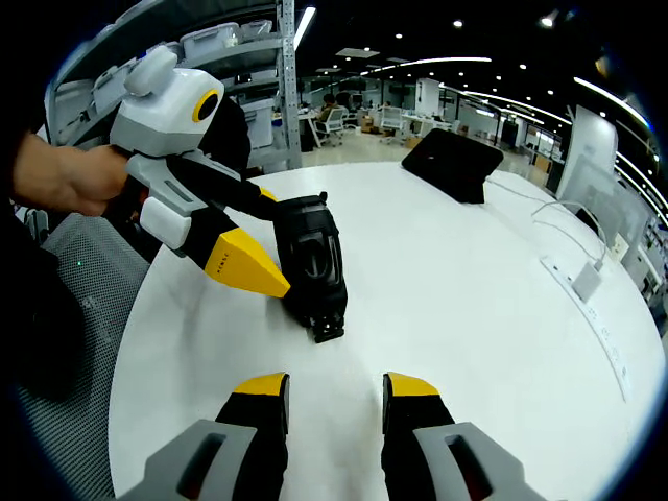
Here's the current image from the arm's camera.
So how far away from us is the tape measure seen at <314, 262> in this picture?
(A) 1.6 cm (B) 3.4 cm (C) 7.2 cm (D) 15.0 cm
(D) 15.0 cm

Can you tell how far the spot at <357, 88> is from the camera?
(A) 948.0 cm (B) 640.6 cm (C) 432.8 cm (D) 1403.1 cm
(C) 432.8 cm

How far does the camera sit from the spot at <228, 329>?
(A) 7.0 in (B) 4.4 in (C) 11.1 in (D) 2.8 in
(A) 7.0 in

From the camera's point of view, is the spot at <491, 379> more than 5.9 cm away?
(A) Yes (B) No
(A) Yes

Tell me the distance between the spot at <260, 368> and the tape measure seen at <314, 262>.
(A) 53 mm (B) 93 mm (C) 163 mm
(B) 93 mm

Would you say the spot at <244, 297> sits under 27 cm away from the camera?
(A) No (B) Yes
(B) Yes

